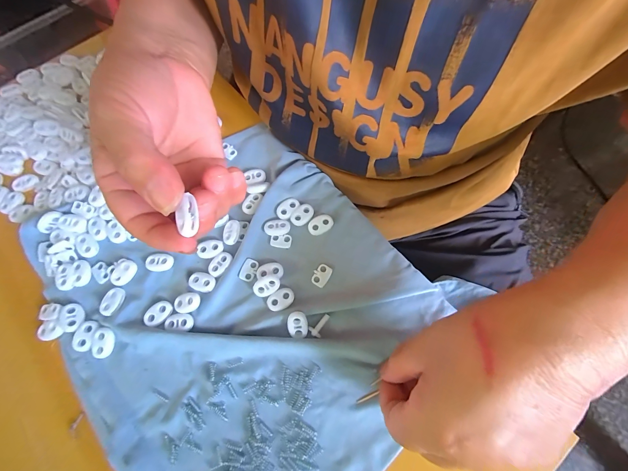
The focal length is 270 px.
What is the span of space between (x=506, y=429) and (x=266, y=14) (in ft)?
0.85

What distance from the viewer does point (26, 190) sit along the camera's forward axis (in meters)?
0.26

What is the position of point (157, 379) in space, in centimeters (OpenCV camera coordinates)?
(-11.9, 11.0, 20.6)

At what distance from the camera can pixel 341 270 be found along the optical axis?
0.23m

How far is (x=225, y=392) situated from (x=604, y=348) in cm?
21.6

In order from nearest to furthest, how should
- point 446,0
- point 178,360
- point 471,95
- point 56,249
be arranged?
point 446,0, point 471,95, point 178,360, point 56,249

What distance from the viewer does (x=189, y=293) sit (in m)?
0.22

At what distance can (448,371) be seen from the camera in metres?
0.13

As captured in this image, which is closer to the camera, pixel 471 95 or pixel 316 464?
pixel 471 95

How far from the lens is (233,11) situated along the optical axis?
18.3 cm

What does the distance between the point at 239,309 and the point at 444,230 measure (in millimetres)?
246

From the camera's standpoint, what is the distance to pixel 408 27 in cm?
14.7

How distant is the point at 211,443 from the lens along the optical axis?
19.2 cm

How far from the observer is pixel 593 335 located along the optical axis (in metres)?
0.11

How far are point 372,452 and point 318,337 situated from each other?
0.273 feet

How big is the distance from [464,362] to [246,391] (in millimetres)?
152

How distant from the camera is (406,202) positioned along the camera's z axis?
267mm

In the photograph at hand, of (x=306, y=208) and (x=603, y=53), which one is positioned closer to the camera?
(x=603, y=53)

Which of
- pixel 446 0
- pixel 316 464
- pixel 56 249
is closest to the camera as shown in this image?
pixel 446 0

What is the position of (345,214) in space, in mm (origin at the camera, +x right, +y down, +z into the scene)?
(28, -18, 241)

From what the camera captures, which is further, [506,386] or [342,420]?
[342,420]

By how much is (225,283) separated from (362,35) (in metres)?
0.20

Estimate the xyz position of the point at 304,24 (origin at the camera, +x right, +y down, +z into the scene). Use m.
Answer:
(-0.006, -0.121, 0.157)
